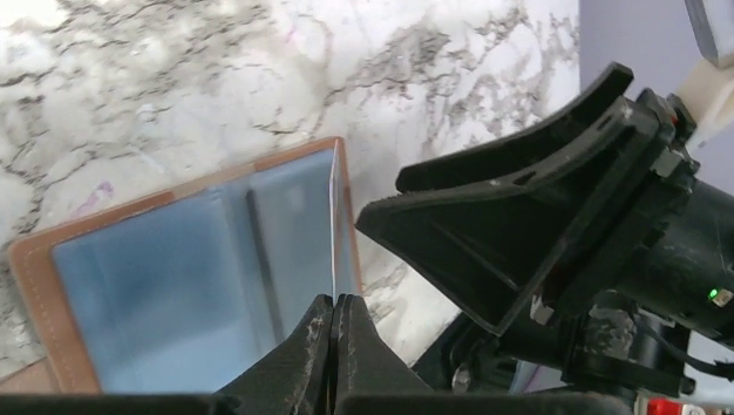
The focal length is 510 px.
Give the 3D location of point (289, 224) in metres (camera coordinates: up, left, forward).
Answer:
(-0.008, 0.036, 0.238)

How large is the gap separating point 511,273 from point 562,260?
0.020 m

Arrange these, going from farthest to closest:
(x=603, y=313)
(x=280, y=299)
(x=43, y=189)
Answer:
1. (x=603, y=313)
2. (x=280, y=299)
3. (x=43, y=189)

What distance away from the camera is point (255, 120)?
22.9 cm

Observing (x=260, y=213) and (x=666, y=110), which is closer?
(x=666, y=110)

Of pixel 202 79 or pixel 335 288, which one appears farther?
pixel 335 288

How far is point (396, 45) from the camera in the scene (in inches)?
12.14

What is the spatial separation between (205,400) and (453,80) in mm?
354

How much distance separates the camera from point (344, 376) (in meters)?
0.084

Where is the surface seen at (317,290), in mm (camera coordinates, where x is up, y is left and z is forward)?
(-42, 25, 258)

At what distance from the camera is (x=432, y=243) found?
218 millimetres

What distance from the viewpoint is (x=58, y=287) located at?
0.166m

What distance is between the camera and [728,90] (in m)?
0.175

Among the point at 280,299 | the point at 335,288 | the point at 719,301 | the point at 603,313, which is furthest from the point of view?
the point at 603,313

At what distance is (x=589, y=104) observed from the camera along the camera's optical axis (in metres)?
0.231

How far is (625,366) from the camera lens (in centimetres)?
35.9

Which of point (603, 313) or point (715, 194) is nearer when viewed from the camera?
point (715, 194)

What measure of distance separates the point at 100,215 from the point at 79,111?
3.5 cm

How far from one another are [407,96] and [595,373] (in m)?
0.245

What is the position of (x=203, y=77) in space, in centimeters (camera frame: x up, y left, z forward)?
(5.2, 6.6, 20.7)

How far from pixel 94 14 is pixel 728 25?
0.211 meters

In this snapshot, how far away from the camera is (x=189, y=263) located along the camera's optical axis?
200 millimetres

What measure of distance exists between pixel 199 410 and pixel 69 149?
16.5cm
